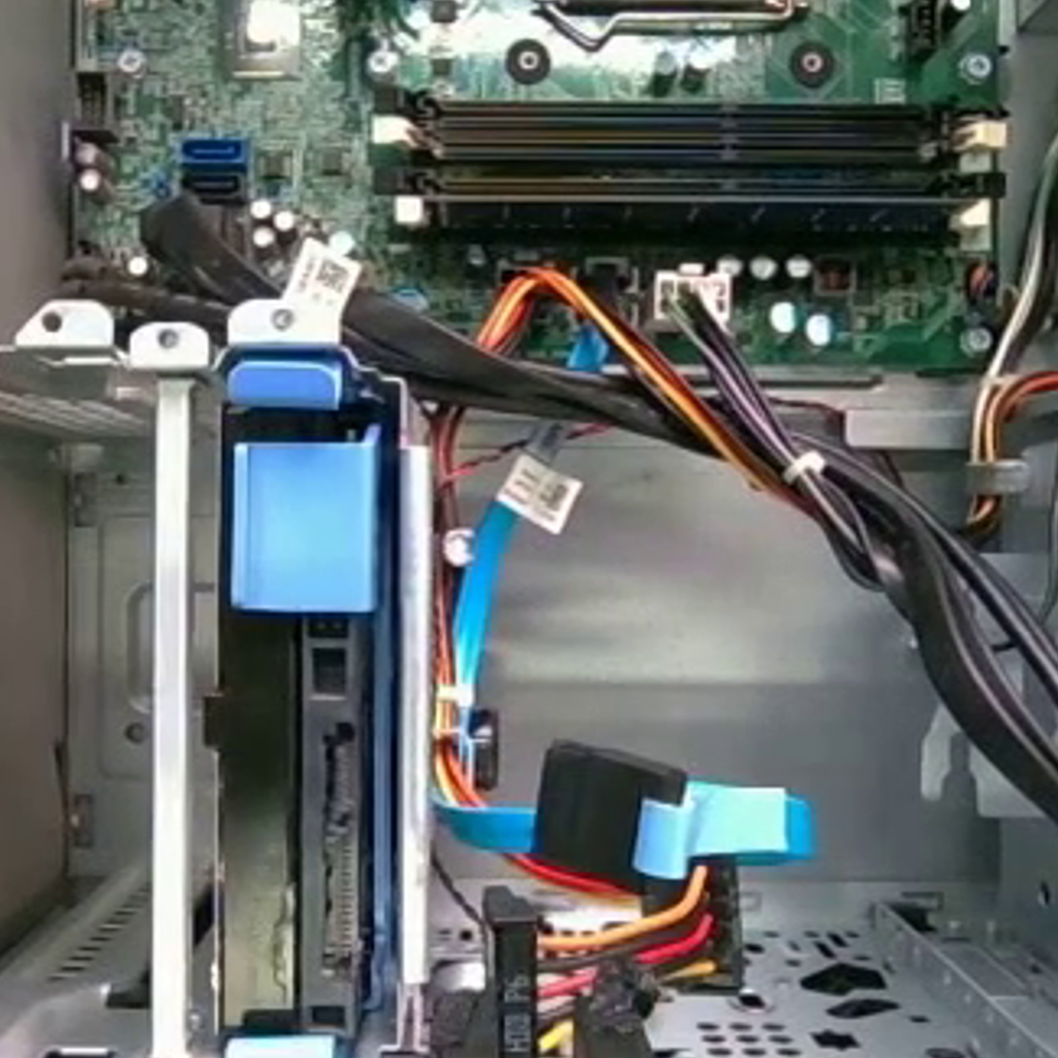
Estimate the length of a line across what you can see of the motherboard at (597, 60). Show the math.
Actual size ~ 24.2 cm
Opposite edges: (76, 60), (997, 60)
Apparent size = 997 - 76 = 921 px
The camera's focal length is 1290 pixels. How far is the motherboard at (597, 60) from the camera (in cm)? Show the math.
Distance from the camera = focal length * actual size / apparent size = 1290 * 24.2 / 921 = 33.9 cm
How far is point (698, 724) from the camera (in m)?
0.353
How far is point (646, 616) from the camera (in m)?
0.354
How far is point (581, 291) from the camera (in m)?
0.298
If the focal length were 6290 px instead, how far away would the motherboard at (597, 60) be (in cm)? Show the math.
Distance from the camera = focal length * actual size / apparent size = 6290 * 24.2 / 921 = 165.3 cm
